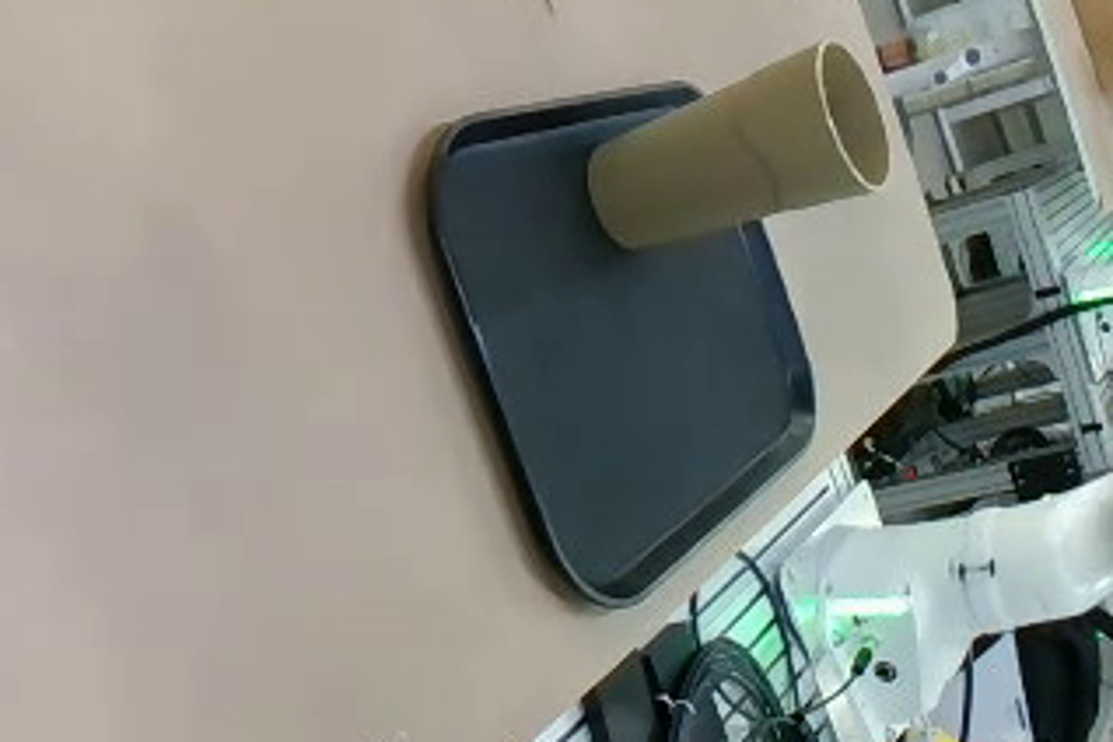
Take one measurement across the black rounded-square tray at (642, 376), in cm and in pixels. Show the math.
Actual size ≈ 26.3 cm
Edges: (552, 106), (701, 535)
Size in pixels = √((701 − 552)² + (535 − 106)²) = 454 px
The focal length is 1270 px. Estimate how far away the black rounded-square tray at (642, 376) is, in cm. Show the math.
Distance from the camera = focal length × actual size ÷ size in pixels = 1270 × 26.3 ÷ 454 = 73.6 cm
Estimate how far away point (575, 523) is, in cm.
64.7
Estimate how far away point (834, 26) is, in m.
1.147
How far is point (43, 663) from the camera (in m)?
0.381
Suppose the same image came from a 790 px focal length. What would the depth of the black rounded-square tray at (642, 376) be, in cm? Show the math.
Distance from the camera = focal length × actual size ÷ size in pixels = 790 × 26.3 ÷ 454 = 45.8 cm
